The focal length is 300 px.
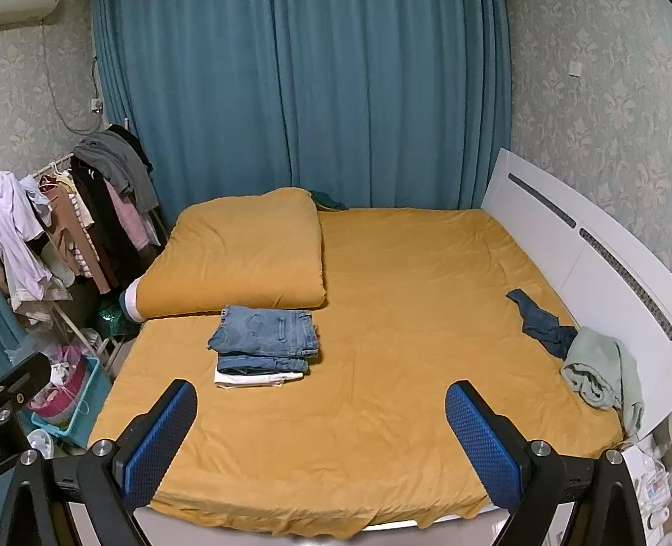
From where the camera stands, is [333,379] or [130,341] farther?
[130,341]

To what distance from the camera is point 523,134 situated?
1.535 m

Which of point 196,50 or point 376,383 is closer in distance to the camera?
point 376,383

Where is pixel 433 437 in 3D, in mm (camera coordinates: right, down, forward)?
(324, 525, 852)

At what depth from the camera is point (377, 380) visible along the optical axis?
103.1cm

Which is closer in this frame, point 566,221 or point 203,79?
point 566,221

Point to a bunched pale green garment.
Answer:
(604, 372)

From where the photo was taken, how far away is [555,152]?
1253 mm

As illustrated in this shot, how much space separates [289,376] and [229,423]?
0.880ft

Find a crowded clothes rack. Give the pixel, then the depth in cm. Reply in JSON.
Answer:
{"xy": [71, 222], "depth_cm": 112.4}

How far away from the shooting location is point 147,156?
1.804 metres

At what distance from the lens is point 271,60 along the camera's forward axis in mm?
1515

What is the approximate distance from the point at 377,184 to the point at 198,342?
1.554 meters

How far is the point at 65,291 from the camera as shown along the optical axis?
1.043 meters

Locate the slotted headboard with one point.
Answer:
[584,256]

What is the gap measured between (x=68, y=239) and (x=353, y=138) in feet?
5.984

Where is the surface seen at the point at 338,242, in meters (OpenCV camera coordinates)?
(0.015, -0.177, 1.760)

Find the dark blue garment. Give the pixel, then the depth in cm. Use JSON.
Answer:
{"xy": [540, 323], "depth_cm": 119.1}

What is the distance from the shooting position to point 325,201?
2072mm

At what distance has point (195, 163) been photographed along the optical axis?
6.346 feet

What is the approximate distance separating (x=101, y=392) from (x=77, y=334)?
34.5 centimetres
